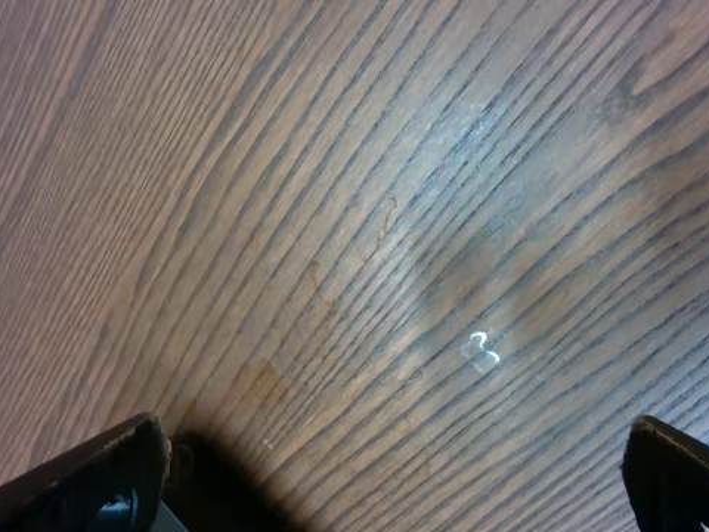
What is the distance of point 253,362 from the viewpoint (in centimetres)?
23.5

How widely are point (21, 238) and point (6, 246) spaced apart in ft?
0.048

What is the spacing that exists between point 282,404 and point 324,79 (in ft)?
0.485

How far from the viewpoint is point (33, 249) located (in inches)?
11.30

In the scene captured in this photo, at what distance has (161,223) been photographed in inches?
9.62

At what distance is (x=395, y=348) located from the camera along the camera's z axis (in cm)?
20.2

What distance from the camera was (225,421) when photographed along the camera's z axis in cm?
24.9

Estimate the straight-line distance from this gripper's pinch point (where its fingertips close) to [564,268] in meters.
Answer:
0.107

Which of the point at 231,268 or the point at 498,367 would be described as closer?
the point at 498,367

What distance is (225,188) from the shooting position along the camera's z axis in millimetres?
225

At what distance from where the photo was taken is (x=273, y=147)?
21.1 cm

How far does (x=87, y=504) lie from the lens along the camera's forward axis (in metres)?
0.076

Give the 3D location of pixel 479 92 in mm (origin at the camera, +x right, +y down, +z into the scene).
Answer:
(46, -64, 172)

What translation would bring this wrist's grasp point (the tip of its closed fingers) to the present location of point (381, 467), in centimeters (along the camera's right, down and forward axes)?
(0.5, 5.6, 12.0)

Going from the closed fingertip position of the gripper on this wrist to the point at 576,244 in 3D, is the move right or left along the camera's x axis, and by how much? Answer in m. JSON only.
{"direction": "right", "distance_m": 0.072}

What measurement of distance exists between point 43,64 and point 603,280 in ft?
0.948

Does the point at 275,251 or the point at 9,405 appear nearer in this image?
the point at 275,251

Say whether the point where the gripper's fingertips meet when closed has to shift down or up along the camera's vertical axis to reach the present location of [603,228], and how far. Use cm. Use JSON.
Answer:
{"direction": "up", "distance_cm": 4.8}

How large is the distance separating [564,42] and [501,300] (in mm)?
94

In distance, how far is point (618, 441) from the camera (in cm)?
17.1

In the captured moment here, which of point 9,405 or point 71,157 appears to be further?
point 9,405

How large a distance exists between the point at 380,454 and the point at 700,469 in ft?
0.528

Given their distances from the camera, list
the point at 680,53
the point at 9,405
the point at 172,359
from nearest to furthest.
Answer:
1. the point at 680,53
2. the point at 172,359
3. the point at 9,405

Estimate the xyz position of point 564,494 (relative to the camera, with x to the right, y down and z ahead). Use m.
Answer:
(0.083, 0.090, 0.182)

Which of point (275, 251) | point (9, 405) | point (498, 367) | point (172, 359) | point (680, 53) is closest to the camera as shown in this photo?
point (680, 53)

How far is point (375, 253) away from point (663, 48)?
0.124 m

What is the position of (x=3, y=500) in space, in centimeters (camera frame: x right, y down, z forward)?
(-4.5, 3.0, 6.5)
